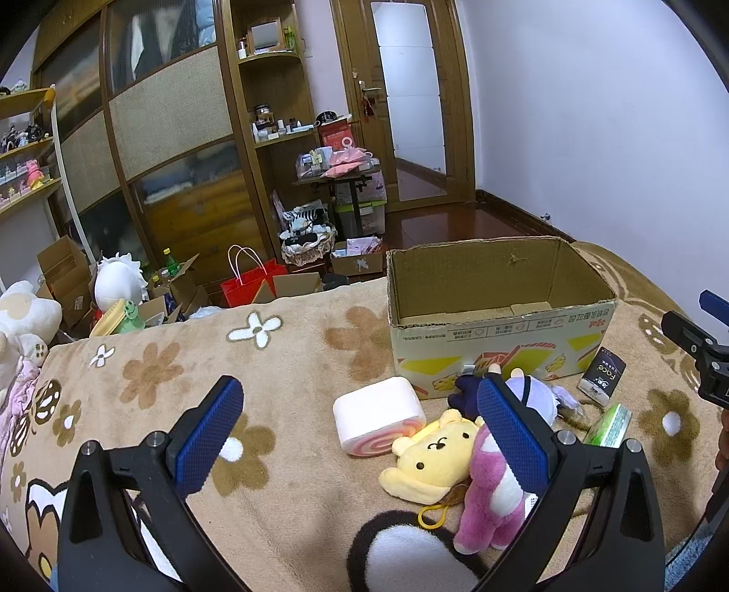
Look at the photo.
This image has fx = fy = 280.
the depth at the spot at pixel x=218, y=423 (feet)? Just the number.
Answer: 0.3
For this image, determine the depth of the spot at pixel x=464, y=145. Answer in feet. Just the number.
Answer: 5.9
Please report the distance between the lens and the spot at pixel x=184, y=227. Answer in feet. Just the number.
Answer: 4.1
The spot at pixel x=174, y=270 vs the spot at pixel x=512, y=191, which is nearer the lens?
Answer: spot at pixel x=174, y=270
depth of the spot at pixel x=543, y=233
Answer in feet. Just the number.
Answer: 4.7
